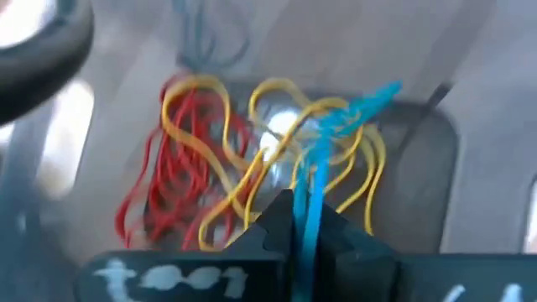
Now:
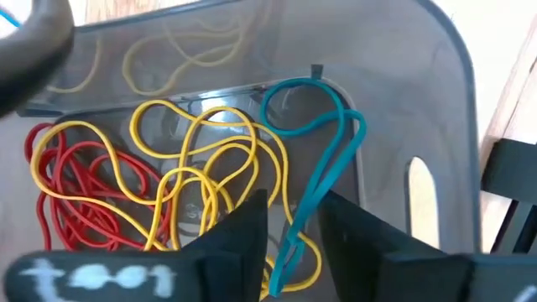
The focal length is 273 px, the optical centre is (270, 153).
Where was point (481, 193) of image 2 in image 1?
out of view
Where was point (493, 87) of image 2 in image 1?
out of view
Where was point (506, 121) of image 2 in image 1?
out of view
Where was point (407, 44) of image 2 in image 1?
out of view
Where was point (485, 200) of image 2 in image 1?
out of view
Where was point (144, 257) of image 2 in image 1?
on the gripper
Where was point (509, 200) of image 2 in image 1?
out of view
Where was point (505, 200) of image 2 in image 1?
out of view
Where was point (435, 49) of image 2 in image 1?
out of view
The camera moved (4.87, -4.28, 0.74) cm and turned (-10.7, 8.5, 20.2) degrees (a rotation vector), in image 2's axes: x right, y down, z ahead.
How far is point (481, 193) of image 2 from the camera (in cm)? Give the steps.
In image 1: out of view, so can't triangulate
Estimated depth ≈ 12.8 cm
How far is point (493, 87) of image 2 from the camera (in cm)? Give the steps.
In image 1: out of view, so can't triangulate
Estimated depth ≈ 12.1 cm
